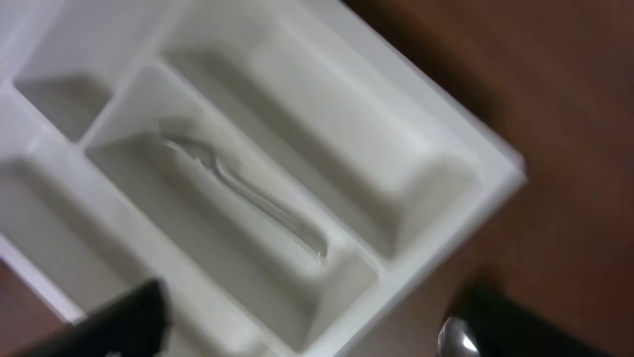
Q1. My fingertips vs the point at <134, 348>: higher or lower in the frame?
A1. Higher.

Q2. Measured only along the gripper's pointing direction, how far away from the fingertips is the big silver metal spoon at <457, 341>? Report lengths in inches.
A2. ~4.9in.

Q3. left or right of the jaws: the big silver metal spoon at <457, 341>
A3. Right.

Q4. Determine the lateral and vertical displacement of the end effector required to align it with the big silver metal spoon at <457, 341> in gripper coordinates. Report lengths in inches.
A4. 4.9in to the right; 7.0in down.

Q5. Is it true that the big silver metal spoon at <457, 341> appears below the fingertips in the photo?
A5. Yes.

